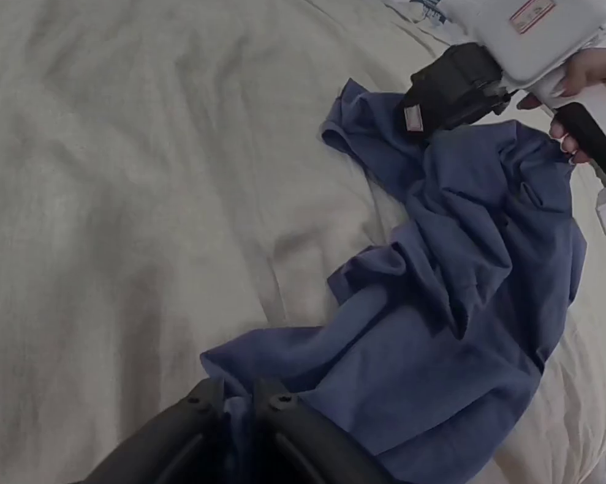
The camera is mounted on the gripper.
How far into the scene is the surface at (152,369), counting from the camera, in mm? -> 122
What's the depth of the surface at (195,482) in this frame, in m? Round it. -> 0.07
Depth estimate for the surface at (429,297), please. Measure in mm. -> 192
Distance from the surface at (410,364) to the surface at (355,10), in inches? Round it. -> 28
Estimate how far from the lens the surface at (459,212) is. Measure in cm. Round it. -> 22
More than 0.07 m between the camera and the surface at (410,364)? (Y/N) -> Y.
